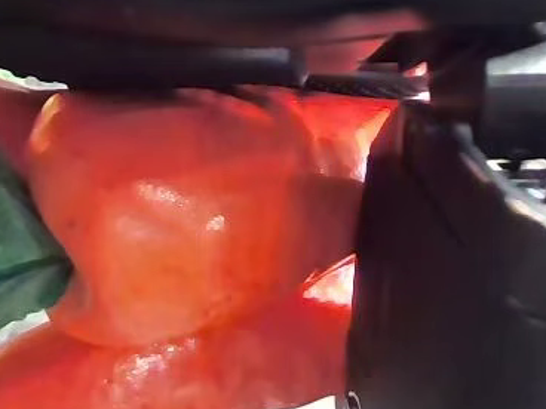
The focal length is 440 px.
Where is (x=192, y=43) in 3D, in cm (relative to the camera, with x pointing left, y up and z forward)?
(1.0, 2.1, 5.6)

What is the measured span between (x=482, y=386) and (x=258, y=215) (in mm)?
38

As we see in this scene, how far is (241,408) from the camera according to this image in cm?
9.4

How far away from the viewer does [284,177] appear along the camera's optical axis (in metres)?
0.073

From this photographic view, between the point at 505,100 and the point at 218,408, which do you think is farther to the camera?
the point at 218,408

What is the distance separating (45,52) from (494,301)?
0.066 m

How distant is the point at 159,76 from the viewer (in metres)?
0.065

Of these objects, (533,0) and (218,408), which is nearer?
(533,0)

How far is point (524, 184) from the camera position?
0.055m

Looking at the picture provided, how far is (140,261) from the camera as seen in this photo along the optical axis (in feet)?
0.221

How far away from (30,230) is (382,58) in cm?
5.9

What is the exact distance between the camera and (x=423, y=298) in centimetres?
6.4

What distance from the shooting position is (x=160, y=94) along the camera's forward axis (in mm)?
69

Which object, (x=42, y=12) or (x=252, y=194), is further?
(x=252, y=194)

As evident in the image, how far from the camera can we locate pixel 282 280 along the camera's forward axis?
7.9cm

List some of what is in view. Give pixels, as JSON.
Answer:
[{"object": "carrots", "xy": [158, 298]}]

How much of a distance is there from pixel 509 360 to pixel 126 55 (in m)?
0.062

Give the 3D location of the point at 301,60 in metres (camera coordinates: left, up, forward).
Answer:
(-0.004, 0.021, 0.063)
